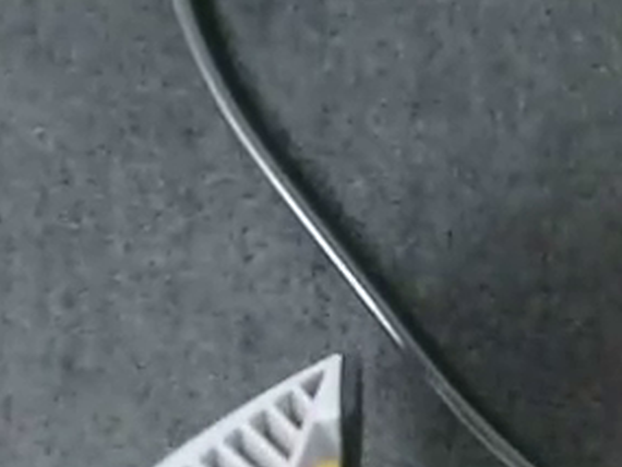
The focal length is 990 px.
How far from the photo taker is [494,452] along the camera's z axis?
5.46 inches

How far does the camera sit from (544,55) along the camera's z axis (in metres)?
0.132

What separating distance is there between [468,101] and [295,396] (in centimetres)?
4.8

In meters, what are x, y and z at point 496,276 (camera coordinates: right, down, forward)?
(0.026, 0.006, 0.136)

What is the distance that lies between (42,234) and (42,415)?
0.027m

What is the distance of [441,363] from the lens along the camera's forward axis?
13.9 cm

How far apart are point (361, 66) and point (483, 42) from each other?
1.7cm

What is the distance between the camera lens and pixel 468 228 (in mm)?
136

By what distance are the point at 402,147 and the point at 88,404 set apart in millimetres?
59

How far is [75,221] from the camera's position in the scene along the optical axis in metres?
0.146

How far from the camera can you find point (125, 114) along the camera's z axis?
143 millimetres

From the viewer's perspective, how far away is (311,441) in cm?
10.9

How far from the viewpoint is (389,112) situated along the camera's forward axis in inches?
5.39

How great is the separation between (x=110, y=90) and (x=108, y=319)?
0.033 m

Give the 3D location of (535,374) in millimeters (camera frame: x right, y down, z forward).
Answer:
(31, 20, 137)

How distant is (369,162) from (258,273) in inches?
0.89

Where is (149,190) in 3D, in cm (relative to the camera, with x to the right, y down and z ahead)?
(-2.3, -0.6, 14.4)

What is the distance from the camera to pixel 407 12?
5.32 inches
